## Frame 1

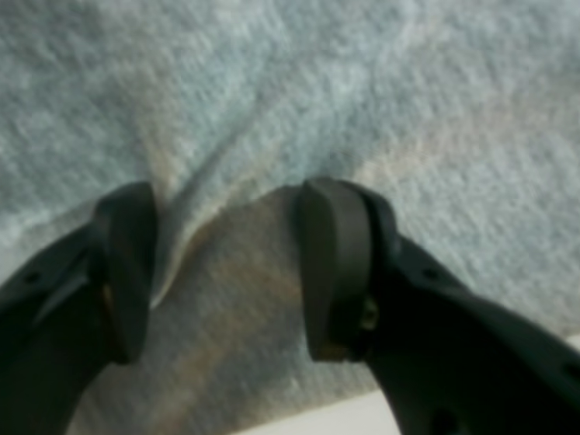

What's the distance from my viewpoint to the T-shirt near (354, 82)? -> 12.0 cm
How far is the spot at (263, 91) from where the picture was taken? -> 11.7 cm
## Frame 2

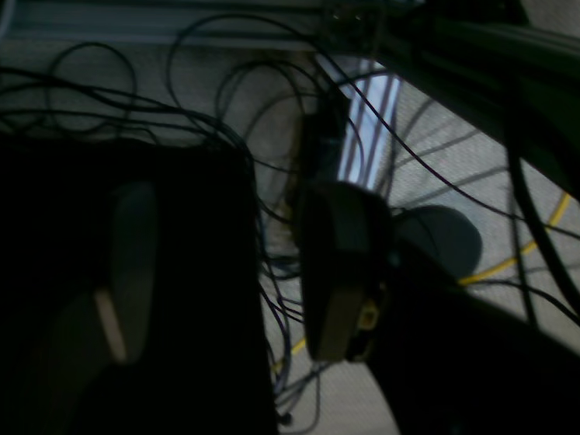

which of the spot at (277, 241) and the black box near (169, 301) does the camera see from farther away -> The spot at (277, 241)
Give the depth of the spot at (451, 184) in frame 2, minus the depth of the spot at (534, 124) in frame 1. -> 60.2 cm
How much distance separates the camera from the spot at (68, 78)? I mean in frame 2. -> 57.4 cm
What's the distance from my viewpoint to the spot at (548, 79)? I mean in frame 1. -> 13.2 cm
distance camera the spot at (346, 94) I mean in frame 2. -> 61.5 cm
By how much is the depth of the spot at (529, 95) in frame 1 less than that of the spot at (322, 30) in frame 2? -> 41.6 cm
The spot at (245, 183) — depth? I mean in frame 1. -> 11.4 cm
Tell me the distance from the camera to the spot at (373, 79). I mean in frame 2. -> 60.3 cm
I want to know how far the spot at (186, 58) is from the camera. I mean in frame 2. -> 58.4 cm
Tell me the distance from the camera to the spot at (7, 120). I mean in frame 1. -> 10.2 cm
